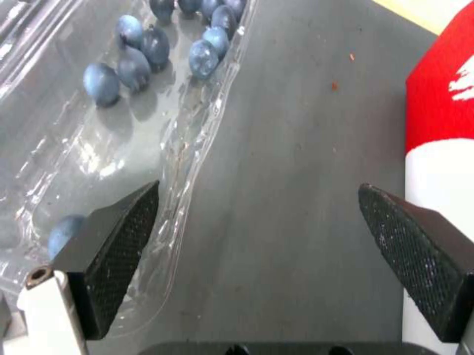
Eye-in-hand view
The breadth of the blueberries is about 1.8 cm.
